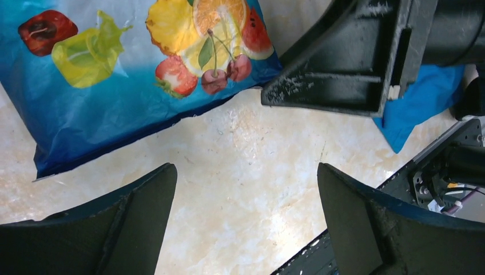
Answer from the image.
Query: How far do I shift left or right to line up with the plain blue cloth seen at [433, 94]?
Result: Right 25.8cm.
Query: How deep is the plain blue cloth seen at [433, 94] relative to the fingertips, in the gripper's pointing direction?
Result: 18.2cm.
